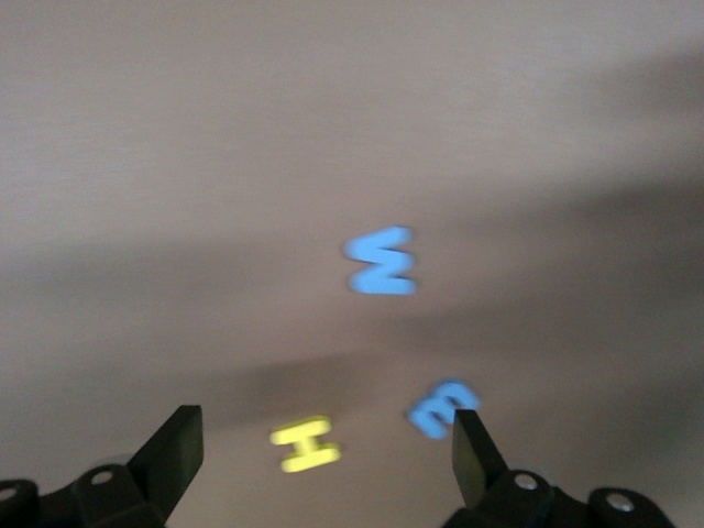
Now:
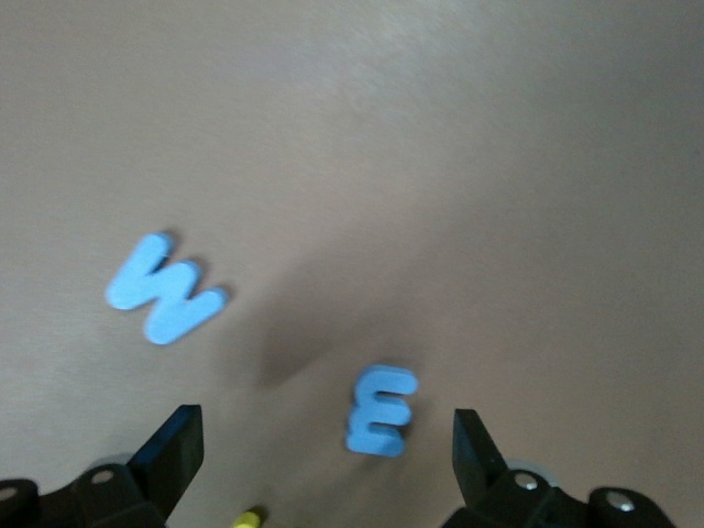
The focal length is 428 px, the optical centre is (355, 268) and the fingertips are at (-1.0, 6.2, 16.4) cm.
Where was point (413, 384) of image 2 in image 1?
[464, 394]
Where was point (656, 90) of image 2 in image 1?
out of view
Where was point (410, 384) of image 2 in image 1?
[462, 394]
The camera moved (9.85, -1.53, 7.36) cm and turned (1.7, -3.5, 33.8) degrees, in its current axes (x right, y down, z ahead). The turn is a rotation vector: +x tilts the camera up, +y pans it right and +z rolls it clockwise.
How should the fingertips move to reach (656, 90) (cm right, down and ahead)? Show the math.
Match in image 1: out of view, so can't triangulate
Estimated depth ≈ 17.6 cm
Right of the camera = (x - centre x) × depth / focal length = (656 - 355) × 17.6 / 428 = 12.4 cm
Down from the camera = (y - centre y) × depth / focal length = (90 - 268) × 17.6 / 428 = -7.3 cm
From the fingertips = (right, down, depth) - fingertips = (12.4, -7.3, 17.6) - (-1.0, 6.2, 16.4) = (13.4, -13.5, 1.2) cm
Between the fingers? no
